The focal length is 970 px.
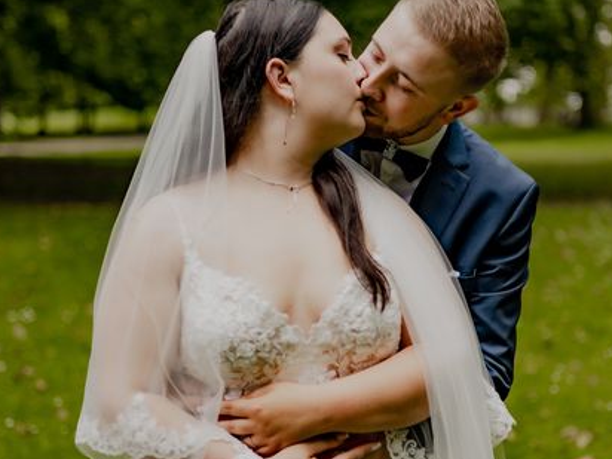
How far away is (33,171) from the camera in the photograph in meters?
23.2

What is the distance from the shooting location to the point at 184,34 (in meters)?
18.8

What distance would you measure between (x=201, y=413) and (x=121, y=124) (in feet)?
209

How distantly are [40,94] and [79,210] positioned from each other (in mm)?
24035

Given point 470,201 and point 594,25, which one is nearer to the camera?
point 470,201

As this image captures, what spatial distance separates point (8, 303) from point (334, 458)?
8802mm

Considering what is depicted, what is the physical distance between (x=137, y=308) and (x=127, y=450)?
340mm

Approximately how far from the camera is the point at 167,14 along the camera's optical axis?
19.8 metres

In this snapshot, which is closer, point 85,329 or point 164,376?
point 164,376

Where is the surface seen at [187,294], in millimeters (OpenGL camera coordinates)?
(-276, -154, -2294)

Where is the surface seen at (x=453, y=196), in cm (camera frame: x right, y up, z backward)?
(41, 9, -271)

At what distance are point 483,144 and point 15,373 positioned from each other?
21.2 feet

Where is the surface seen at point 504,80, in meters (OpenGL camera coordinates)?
(4.74, 3.55, -23.19)

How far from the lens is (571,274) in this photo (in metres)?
11.7

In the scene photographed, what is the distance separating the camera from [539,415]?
7.31m

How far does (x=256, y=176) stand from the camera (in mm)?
2453

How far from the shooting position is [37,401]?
770cm

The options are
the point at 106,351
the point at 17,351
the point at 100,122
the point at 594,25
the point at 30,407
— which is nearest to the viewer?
the point at 106,351

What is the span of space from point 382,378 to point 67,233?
12.4 m

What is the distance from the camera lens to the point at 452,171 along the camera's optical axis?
8.92 ft

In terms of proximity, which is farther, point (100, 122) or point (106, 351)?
point (100, 122)

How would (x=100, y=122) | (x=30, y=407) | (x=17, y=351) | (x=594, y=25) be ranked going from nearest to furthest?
1. (x=30, y=407)
2. (x=17, y=351)
3. (x=594, y=25)
4. (x=100, y=122)

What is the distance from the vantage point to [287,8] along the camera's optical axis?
2.41 m
